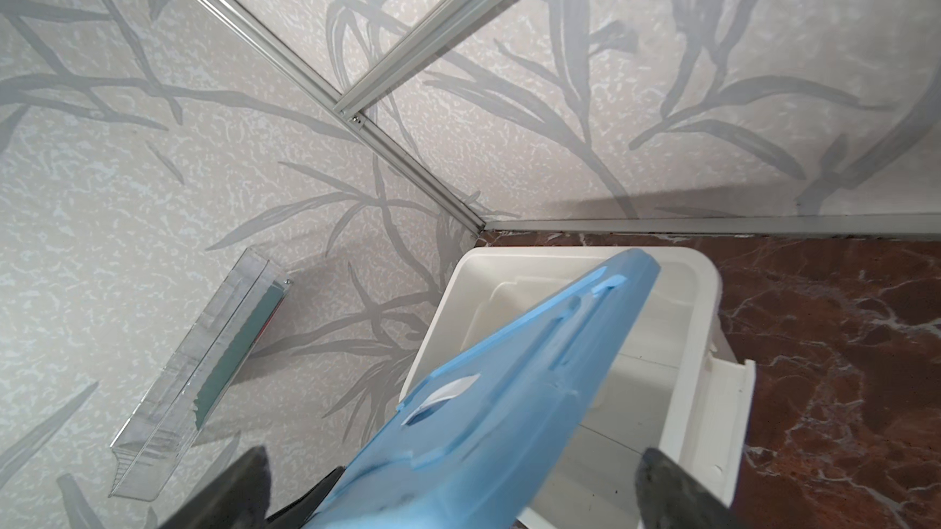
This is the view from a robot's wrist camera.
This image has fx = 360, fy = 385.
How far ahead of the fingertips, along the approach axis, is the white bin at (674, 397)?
About 0.121m, forward only.
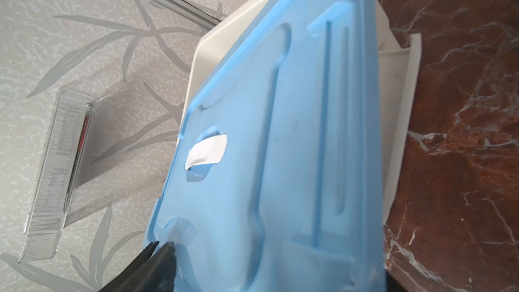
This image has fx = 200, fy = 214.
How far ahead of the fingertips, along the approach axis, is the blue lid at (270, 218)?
About 0.012m, forward only.
